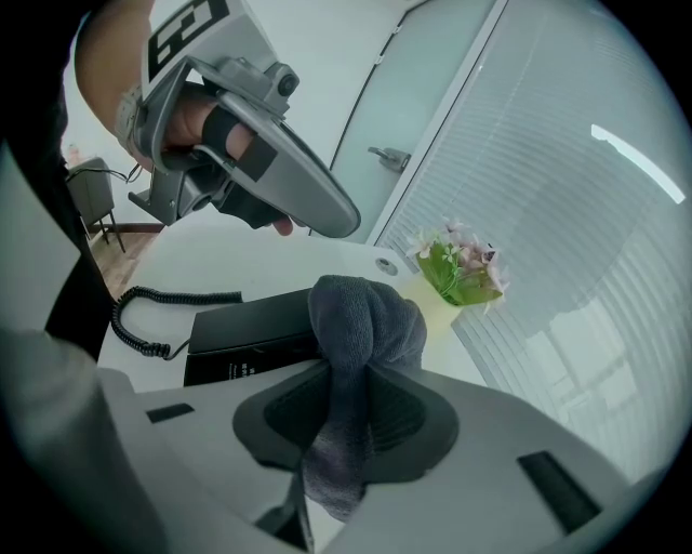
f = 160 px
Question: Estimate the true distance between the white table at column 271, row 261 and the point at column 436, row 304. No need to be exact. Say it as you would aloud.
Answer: thirty centimetres

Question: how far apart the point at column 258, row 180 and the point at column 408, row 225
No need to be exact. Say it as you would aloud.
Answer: fifty-one centimetres

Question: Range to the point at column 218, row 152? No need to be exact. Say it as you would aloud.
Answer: six centimetres

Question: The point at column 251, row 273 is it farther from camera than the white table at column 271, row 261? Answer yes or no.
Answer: no

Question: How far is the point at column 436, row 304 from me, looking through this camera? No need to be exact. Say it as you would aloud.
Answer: twenty-six centimetres

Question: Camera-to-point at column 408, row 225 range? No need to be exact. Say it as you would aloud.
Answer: fifty centimetres

